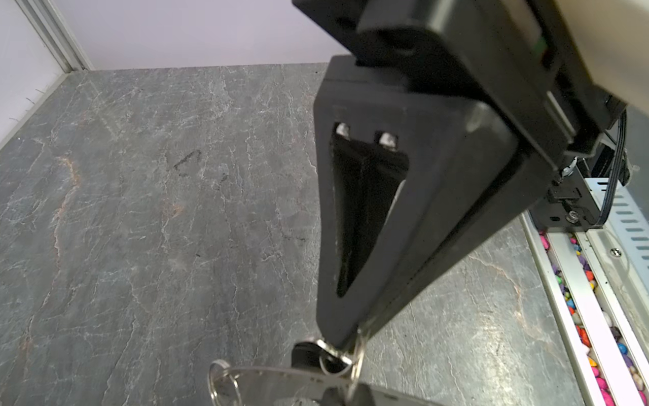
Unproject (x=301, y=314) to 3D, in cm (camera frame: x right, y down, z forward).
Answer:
(-2.1, 10.0, 32.6)

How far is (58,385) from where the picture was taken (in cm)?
30.8

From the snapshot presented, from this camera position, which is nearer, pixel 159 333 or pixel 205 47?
pixel 159 333

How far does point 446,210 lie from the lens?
8.5 centimetres

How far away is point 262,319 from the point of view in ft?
1.074

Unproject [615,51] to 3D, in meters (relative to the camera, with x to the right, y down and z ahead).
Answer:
(0.065, -0.032, 0.074)

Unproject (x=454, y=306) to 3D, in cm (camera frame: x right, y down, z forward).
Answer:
(12.4, 9.2, 31.7)

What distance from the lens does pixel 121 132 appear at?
52.8 cm

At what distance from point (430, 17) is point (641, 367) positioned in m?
0.366

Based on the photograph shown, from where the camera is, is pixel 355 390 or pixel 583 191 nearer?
pixel 355 390

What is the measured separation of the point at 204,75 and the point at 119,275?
36.5 cm

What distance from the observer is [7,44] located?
0.587 meters

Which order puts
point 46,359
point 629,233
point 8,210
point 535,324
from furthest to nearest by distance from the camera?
1. point 8,210
2. point 629,233
3. point 46,359
4. point 535,324

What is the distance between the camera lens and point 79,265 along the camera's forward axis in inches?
15.12

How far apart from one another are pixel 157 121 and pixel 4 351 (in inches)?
12.79

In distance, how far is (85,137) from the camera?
0.525 metres

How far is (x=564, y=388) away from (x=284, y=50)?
24.48 inches

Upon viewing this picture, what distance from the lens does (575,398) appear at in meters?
0.262

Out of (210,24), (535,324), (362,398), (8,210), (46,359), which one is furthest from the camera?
(210,24)

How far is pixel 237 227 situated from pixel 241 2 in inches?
15.77

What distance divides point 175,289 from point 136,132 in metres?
0.278

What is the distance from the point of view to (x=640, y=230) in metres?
0.350
